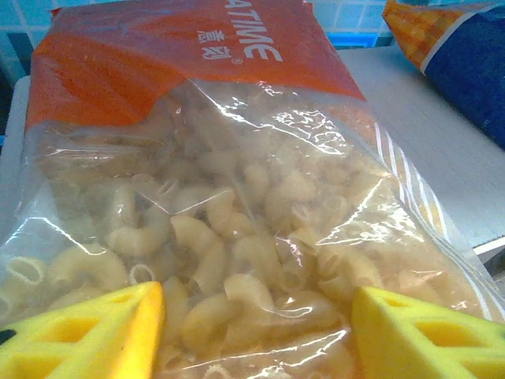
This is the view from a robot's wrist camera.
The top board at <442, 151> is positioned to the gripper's right.
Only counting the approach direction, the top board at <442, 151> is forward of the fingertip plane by 11.9 centimeters.
